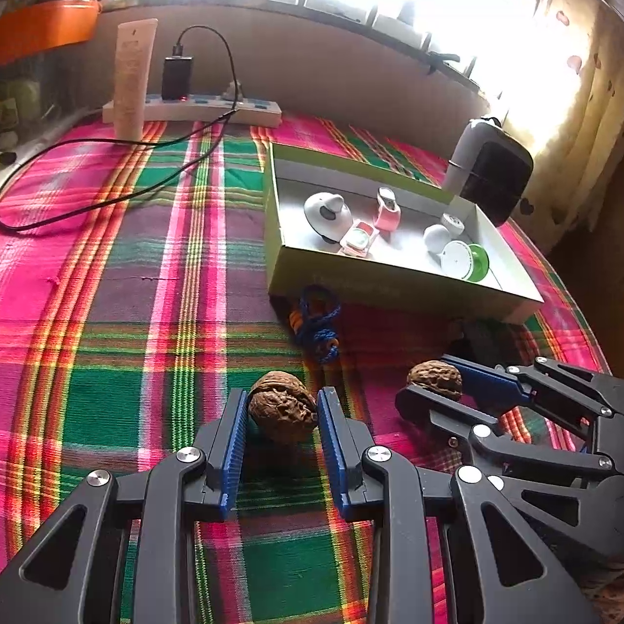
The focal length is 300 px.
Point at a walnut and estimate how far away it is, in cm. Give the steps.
Location: (283, 407)
Edges: (260, 378), (306, 438)
Apparent span = √((306 − 260)² + (438 − 378)²) = 76 px
Real span ≈ 2.9 cm
Depth = focal length × real span ÷ apparent span = 300 × 2.9 ÷ 76 = 11.4 cm
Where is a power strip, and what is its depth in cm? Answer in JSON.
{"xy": [198, 106], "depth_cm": 31.7}
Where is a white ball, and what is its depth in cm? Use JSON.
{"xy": [435, 234], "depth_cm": 22.7}
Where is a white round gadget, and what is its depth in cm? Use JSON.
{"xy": [329, 217], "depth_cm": 19.8}
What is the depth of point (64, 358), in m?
0.12
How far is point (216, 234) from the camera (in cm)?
19.2
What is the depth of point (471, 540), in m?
0.04
